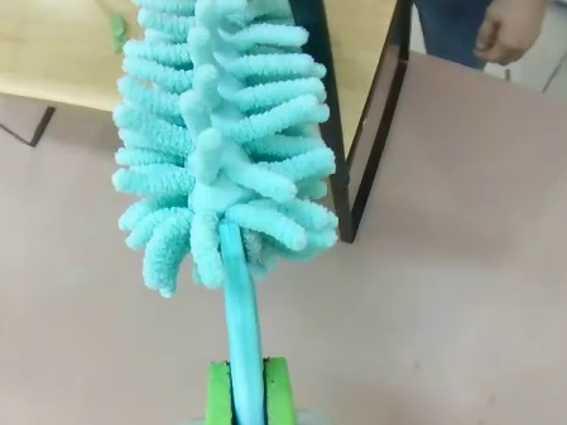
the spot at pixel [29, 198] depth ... 52.1 cm
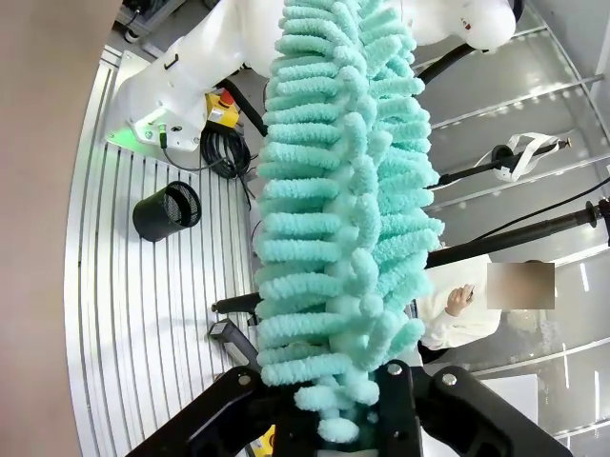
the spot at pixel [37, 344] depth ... 26.7 cm
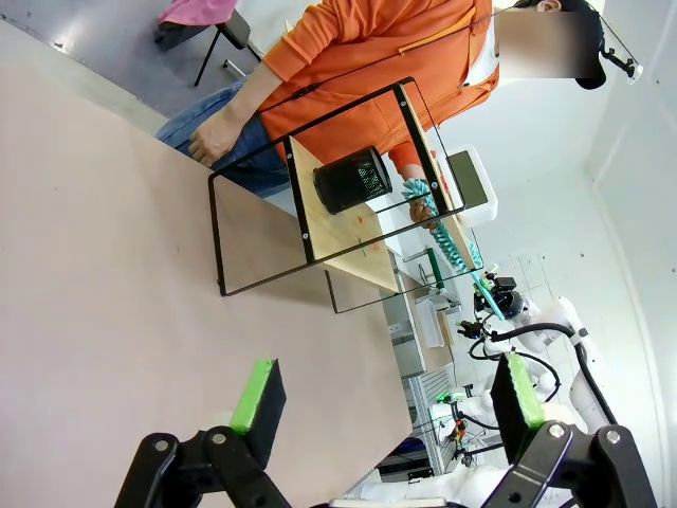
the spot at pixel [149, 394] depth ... 38.4 cm
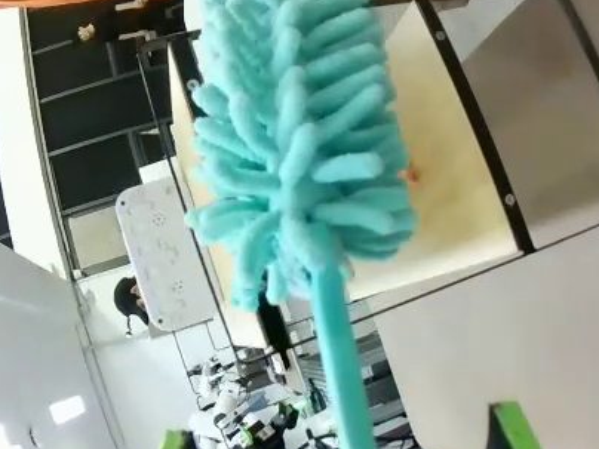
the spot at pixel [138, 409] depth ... 467.4 cm
